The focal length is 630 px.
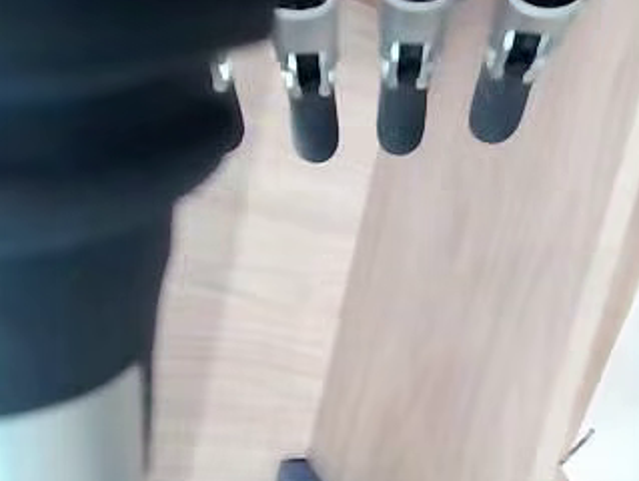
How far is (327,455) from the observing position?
1.685ft

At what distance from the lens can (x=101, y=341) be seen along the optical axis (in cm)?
7.1

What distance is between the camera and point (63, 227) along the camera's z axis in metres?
0.059

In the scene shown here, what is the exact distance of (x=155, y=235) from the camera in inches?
2.82

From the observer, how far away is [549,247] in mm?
307

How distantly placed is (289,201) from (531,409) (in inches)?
11.15

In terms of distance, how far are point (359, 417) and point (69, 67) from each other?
44.9 centimetres

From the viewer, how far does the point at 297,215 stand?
0.529m

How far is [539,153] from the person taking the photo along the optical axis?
1.069 ft

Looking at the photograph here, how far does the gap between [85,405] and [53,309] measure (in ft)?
0.049

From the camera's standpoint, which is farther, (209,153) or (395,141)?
(395,141)

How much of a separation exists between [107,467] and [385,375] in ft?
1.247

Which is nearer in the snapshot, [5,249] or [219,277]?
[5,249]

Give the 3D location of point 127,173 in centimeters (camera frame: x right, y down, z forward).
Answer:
(-1.9, -0.6, 6.1)

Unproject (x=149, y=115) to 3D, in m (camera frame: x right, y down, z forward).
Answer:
(-0.017, -0.012, 0.063)

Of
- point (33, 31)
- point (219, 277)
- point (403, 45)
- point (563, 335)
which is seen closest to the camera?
point (33, 31)

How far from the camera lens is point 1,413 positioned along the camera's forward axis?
0.224ft

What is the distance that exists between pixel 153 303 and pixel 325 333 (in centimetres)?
47.7

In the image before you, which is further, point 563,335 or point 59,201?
point 563,335

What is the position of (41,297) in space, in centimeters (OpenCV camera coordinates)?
(-2.9, 0.6, 6.4)

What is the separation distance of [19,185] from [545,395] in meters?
0.280

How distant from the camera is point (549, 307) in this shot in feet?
0.984

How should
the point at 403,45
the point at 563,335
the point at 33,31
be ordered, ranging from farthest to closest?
the point at 563,335 → the point at 403,45 → the point at 33,31
